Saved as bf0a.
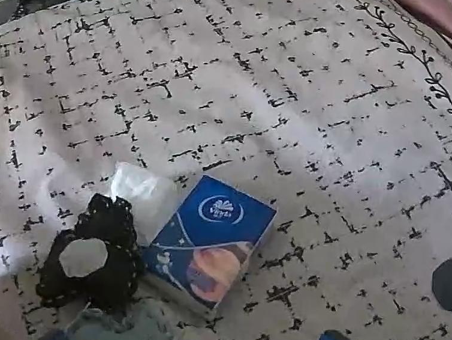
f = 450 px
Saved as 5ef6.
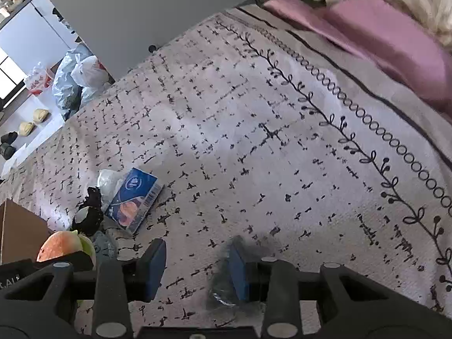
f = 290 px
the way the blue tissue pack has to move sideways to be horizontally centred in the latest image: right.
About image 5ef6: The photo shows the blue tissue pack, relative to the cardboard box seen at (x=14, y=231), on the right.
